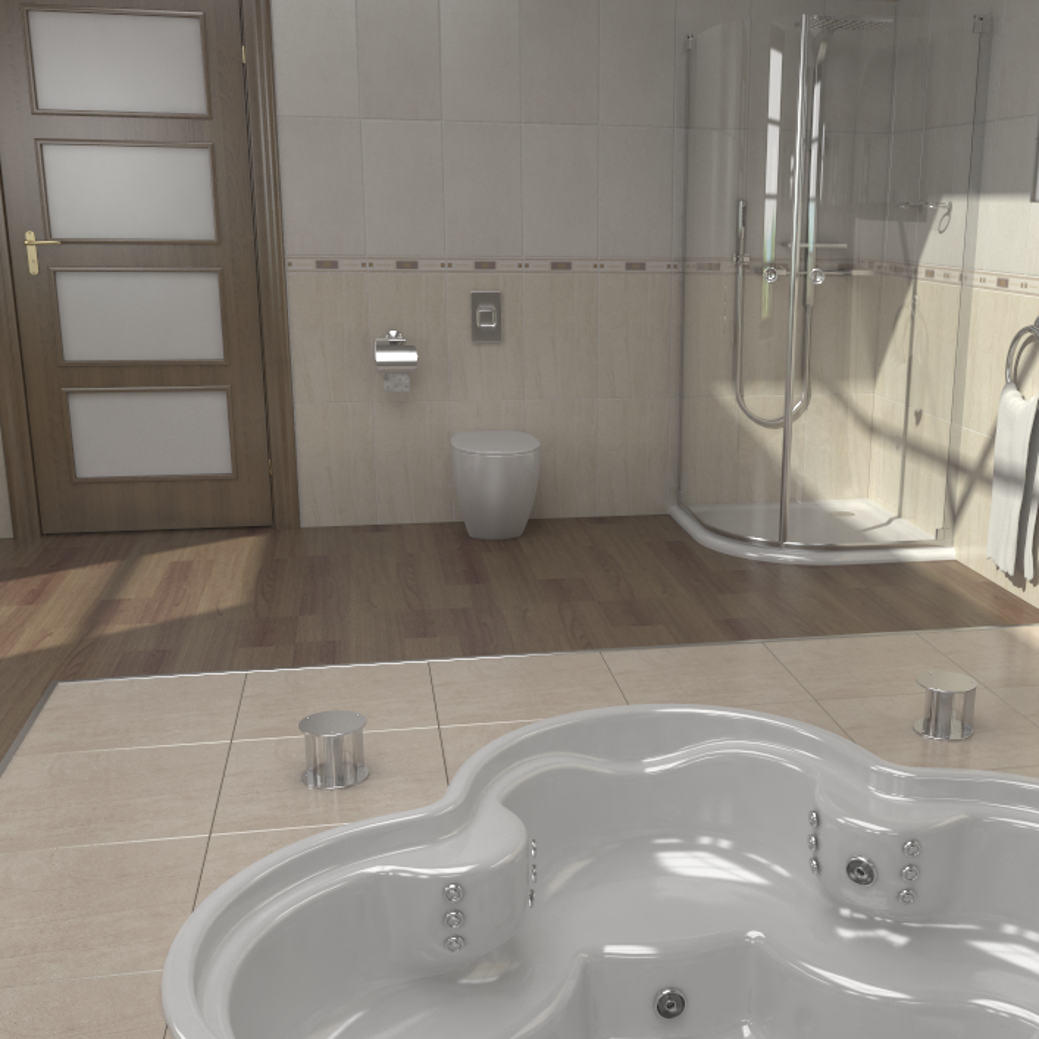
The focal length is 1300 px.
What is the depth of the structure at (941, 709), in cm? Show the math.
Edge pixels: (945, 670), (945, 740)
Actual span ≈ 17.6 cm
Span in pixels = 740 - 670 = 70 px
Distance = focal length * actual span / span in pixels = 1300 * 17.6 / 70 = 326.9 cm
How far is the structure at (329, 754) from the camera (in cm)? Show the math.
Edge pixels: (333, 710), (333, 788)
Actual span ≈ 17.9 cm
Span in pixels = 788 - 710 = 78 px
Distance = focal length * actual span / span in pixels = 1300 * 17.9 / 78 = 298.3 cm
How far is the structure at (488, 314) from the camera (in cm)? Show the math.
Edge pixels: (486, 291), (485, 343)
Actual span ≈ 20.4 cm
Span in pixels = sqrt((486 - 485)^2 + (343 - 291)^2) = 52 px
Distance = focal length * actual span / span in pixels = 1300 * 20.4 / 52 = 510.0 cm
